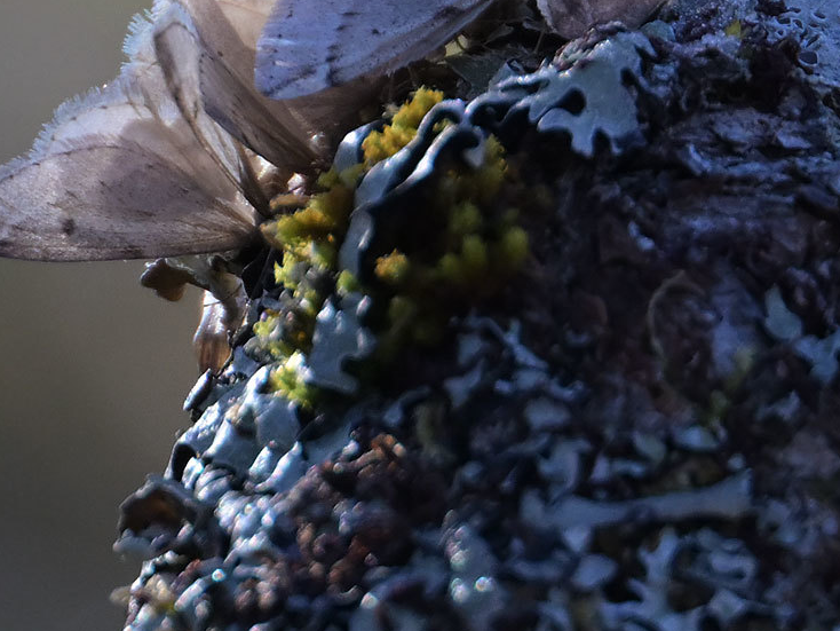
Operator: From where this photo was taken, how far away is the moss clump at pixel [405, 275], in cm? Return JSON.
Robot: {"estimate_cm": 7.2}
